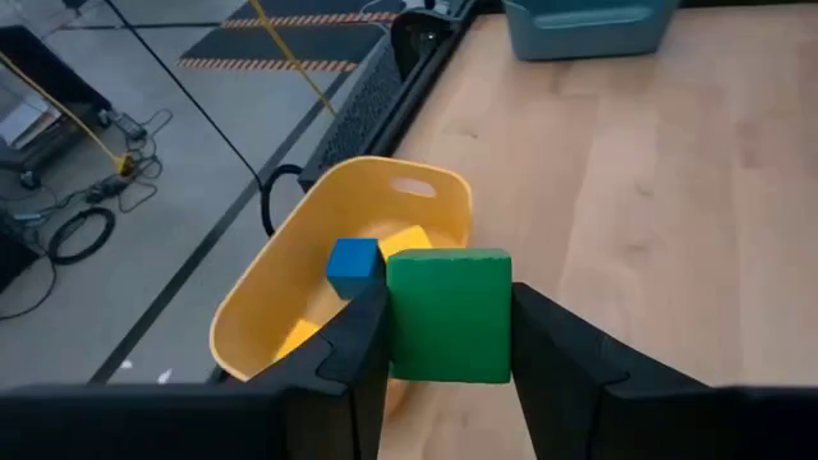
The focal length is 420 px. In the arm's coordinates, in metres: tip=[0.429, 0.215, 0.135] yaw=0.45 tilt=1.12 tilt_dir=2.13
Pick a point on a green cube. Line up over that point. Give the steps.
Green cube: pixel (449, 317)
Spot straight below the gripper: (450, 306)
Error right in the picture ≈ 0.001 m
Error up in the picture ≈ -0.010 m
Picture right, in the arm's axes = (cos(yaw), sin(yaw)) = (cos(0.45), sin(0.45)) = (0.900, 0.435)
Picture up, in the arm's axes = (-sin(yaw), cos(yaw)) = (-0.435, 0.900)
Move = error right × picture right + error up × picture up = 0.001 × (0.900, 0.435) + (-0.010) × (-0.435, 0.900) = (0.005, -0.009) m
Goal = tip + move = (0.429, 0.215) + (0.005, -0.009) = (0.434, 0.206) m
Distance to move = √(0.005² + (-0.009)²) = 0.010 m
Lined up already (within 0.02 m)? 0.010 < 0.02, so yes
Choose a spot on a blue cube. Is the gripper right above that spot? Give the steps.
Blue cube: pixel (352, 261)
Spot straight below the gripper: (450, 306)
Error right in the picture ≈ -0.070 m
Error up in the picture ≈ 0.101 m
Picture right, in the arm's axes = (cos(yaw), sin(yaw)) = (cos(0.45), sin(0.45)) = (0.900, 0.435)
Picture up, in the arm's axes = (-sin(yaw), cos(yaw)) = (-0.435, 0.900)
Move = error right × picture right + error up × picture up = -0.070 × (0.900, 0.435) + 0.101 × (-0.435, 0.900) = (-0.107, 0.060) m
Goal = tip + move = (0.429, 0.215) + (-0.107, 0.060) = (0.322, 0.275) m
Distance to move = √((-0.107)² + 0.060²) = 0.123 m
Lined up (within 0.02 m)? 0.123 ≥ 0.02, so no
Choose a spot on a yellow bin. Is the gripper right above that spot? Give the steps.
Yellow bin: pixel (297, 288)
Spot straight below the gripper: (450, 306)
Error right in the picture ≈ -0.109 m
Error up in the picture ≈ 0.092 m
Picture right, in the arm's axes = (cos(yaw), sin(yaw)) = (cos(0.45), sin(0.45)) = (0.900, 0.435)
Picture up, in the arm's axes = (-sin(yaw), cos(yaw)) = (-0.435, 0.900)
Move = error right × picture right + error up × picture up = -0.109 × (0.900, 0.435) + 0.092 × (-0.435, 0.900) = (-0.138, 0.035) m
Goal = tip + move = (0.429, 0.215) + (-0.138, 0.035) = (0.291, 0.250) m
Distance to move = √((-0.138)² + 0.035²) = 0.142 m
Lined up (within 0.02 m)? 0.142 ≥ 0.02, so no
